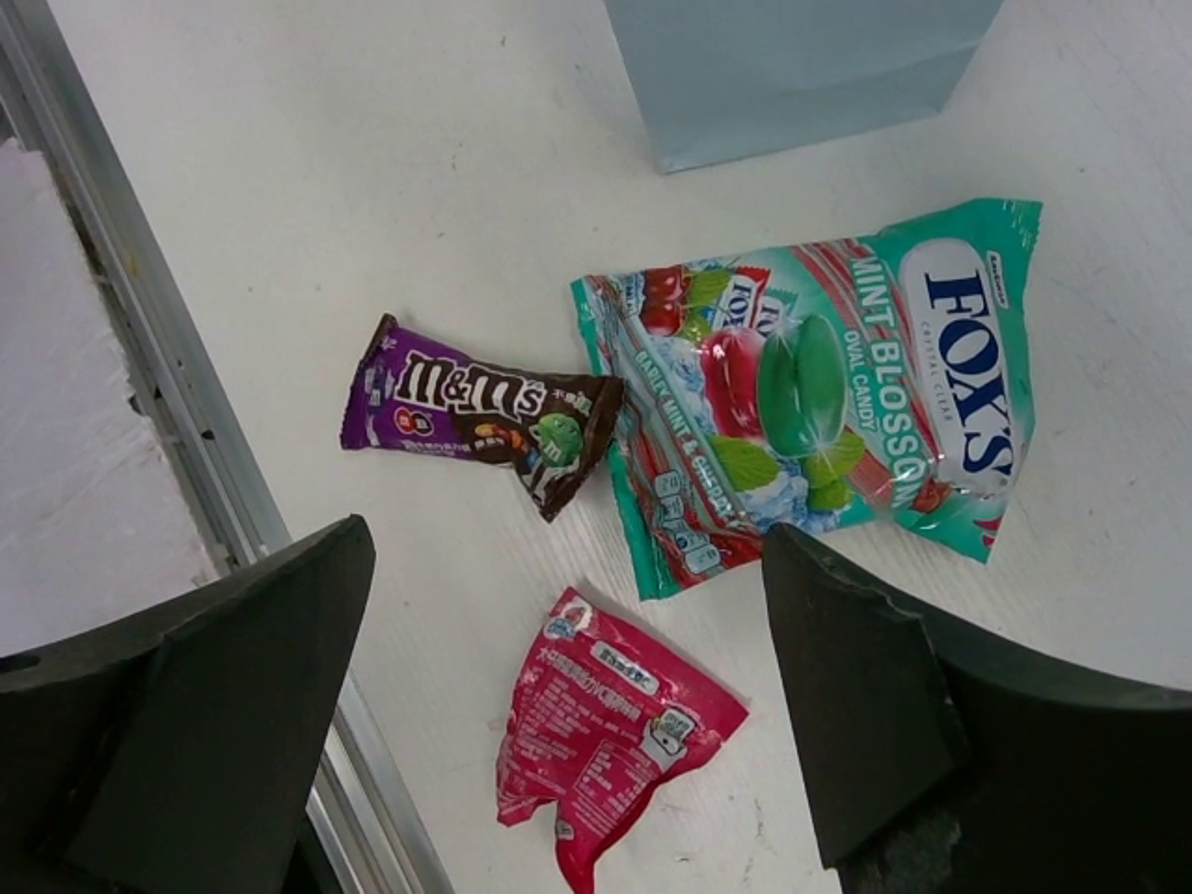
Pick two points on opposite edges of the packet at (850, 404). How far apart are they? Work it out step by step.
Physical size ≈ 15.3 cm
Opposite edges: (612, 452), (1028, 370)
Size in the image = √((1028 - 612)² + (452 - 370)²) = 424 px
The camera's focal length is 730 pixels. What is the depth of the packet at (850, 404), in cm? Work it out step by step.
Depth = focal length · physical size / size in the image = 730 · 15.3 / 424 = 26.3 cm
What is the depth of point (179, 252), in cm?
36.5
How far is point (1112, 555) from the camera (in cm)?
26.7
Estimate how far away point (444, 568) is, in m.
0.33
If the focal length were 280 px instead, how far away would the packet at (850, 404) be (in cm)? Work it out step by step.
Depth = focal length · physical size / size in the image = 280 · 15.3 / 424 = 10.1 cm
